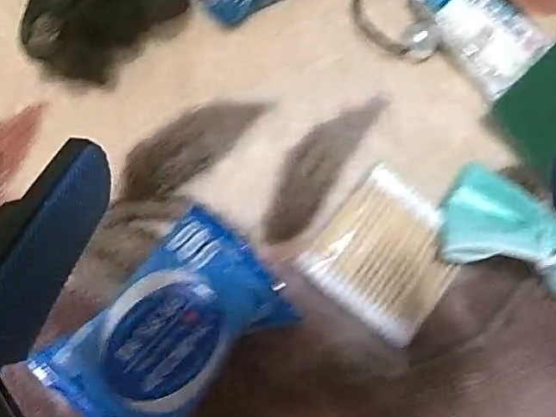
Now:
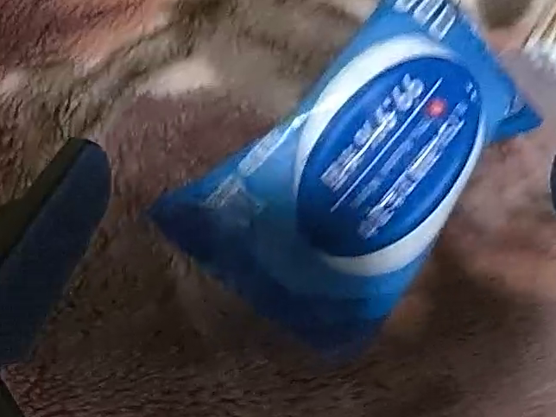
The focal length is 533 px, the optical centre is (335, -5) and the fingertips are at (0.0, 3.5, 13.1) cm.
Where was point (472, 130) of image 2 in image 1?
[216, 333]
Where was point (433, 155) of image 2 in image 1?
[188, 347]
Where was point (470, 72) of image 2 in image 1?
[218, 294]
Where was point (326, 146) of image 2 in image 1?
[118, 334]
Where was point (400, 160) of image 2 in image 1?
[165, 348]
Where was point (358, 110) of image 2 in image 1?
[136, 316]
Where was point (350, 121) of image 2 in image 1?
[131, 321]
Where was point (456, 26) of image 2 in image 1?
[217, 256]
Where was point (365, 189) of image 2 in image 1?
[143, 362]
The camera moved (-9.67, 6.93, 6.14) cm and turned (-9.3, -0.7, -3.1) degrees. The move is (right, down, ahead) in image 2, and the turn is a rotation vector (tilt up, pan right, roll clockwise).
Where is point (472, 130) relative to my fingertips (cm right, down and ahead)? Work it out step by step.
Same point in image 1: (216, 333)
Lens distortion: too large to triangulate
Estimated depth ≈ 15.3 cm
Right of the camera ≈ 4.1 cm
Down from the camera ≈ 4.1 cm
Offset = (right, down, depth) - fingertips = (4.1, 4.1, 15.3) - (0.0, 3.5, 13.1) = (4.1, 0.6, 2.2) cm
Between the fingers? no
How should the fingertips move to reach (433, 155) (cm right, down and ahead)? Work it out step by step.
Same point in image 1: (188, 347)
Lens distortion: too large to triangulate
Estimated depth ≈ 14.8 cm
Right of the camera ≈ 2.8 cm
Down from the camera ≈ 4.7 cm
Offset = (right, down, depth) - fingertips = (2.8, 4.7, 14.8) - (0.0, 3.5, 13.1) = (2.8, 1.2, 1.7) cm
Between the fingers? maybe
